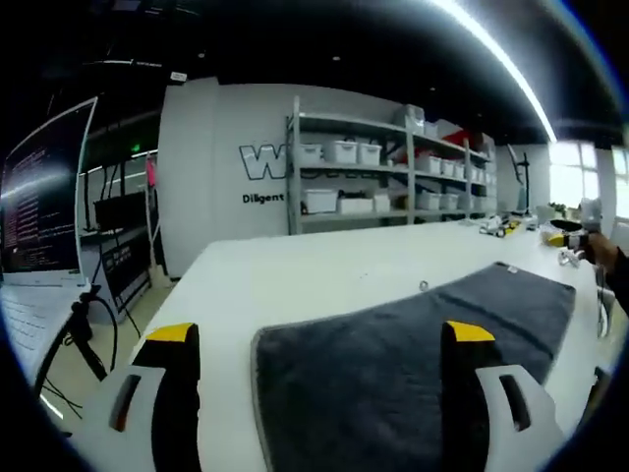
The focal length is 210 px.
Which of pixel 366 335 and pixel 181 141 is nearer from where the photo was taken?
pixel 366 335

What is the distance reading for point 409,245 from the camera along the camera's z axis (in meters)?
0.806

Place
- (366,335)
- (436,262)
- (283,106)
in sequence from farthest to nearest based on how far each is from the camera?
(283,106) > (436,262) > (366,335)

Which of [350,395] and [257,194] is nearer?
[350,395]

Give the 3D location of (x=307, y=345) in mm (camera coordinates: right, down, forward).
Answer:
(-16, 157, 268)

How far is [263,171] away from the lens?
274.8 centimetres

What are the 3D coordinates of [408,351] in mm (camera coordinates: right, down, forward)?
(125, 160, 236)

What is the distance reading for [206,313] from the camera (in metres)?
0.342

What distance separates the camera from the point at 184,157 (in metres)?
2.267

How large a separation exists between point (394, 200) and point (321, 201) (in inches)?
62.63

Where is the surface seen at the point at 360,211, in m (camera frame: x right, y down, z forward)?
(0.591, -0.332, 2.882)

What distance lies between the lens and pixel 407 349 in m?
0.241

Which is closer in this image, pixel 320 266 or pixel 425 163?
pixel 320 266

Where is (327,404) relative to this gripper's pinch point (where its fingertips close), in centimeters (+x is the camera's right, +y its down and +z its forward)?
(1.3, 12.7, 4.1)

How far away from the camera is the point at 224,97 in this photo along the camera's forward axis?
90.95 inches

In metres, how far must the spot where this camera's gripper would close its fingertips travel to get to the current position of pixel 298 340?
0.188

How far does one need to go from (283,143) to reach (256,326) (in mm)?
2887

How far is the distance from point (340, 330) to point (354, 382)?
0.106 meters

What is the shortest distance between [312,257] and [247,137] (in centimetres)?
255.8

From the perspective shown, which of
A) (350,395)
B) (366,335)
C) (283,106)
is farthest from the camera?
(283,106)

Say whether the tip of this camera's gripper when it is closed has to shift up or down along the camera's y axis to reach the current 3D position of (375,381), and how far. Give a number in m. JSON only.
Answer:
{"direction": "down", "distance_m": 0.120}

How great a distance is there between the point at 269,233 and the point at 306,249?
2.180 m

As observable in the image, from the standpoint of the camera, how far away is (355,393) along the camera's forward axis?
17.9 cm

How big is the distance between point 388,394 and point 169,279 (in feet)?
9.845

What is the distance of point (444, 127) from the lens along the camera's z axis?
3.498 metres

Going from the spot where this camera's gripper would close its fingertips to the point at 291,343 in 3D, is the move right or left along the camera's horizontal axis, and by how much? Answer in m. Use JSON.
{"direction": "left", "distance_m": 0.036}

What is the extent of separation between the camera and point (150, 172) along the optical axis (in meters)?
1.988
